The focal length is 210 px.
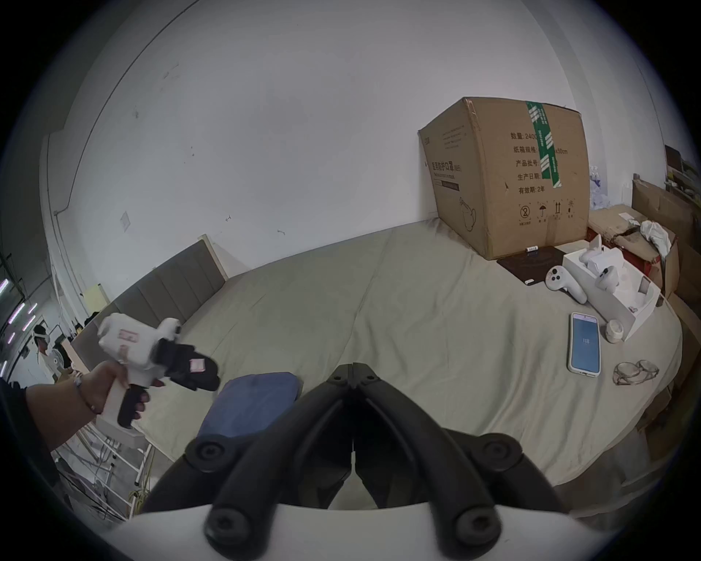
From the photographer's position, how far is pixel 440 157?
72.1 centimetres

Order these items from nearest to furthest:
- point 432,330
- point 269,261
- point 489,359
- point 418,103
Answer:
point 489,359
point 432,330
point 418,103
point 269,261

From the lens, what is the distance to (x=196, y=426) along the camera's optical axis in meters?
0.325

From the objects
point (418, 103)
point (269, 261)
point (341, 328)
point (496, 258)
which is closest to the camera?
point (341, 328)

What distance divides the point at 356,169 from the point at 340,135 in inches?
8.37

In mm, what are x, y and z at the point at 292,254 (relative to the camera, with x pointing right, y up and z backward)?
(-370, 172, -1285)

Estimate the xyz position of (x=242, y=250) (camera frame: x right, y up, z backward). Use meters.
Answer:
(-0.745, 0.212, -1.295)

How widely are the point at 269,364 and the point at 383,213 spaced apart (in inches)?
37.79

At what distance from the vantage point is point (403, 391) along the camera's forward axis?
1.030ft

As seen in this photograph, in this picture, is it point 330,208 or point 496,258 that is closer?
point 496,258

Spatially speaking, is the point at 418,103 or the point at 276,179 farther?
the point at 276,179

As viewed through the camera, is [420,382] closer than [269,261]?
Yes

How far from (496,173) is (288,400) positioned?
29.53 inches

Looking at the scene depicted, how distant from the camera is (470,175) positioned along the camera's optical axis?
52.4 centimetres

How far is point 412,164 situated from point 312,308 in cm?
89.7

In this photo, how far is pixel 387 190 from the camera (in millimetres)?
1052

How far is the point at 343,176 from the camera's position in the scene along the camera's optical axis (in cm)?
103.2

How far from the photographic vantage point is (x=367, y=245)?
984mm

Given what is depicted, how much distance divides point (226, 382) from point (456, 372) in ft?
1.743

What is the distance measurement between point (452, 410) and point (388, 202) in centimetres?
104.6

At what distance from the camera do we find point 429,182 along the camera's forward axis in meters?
1.002

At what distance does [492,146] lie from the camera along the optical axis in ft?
1.307

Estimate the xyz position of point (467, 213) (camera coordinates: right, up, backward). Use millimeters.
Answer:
(421, 243, -641)
